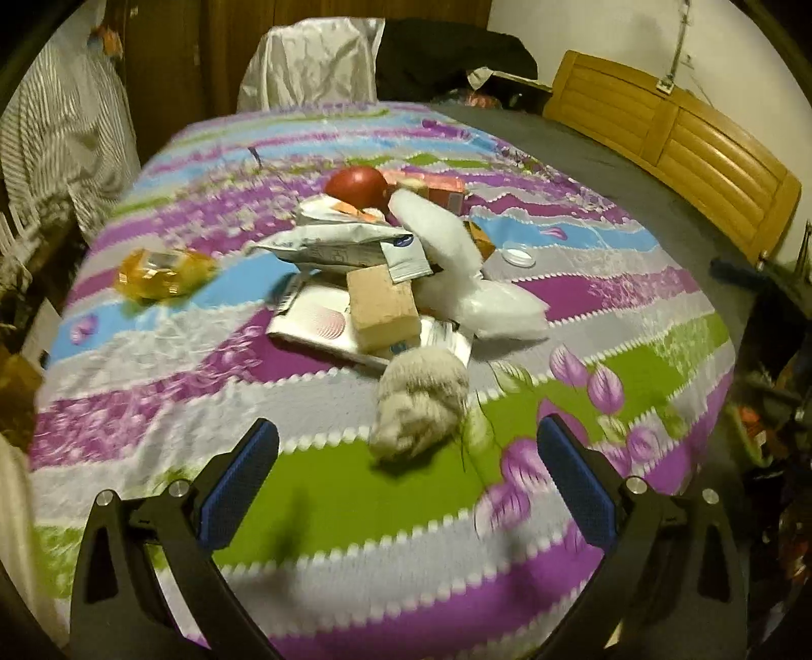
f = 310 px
Question: The beige sponge near [384, 317] — how wide is it in reality?
Answer: Probably around 3.6 centimeters.

Question: How far away does the red ball near [362, 186] sit from the point where this was shot?
Answer: It's 27.9 centimeters away.

Question: From the camera, how far is the beige sponge near [384, 317]?
Answer: Roughly 16.9 centimeters.

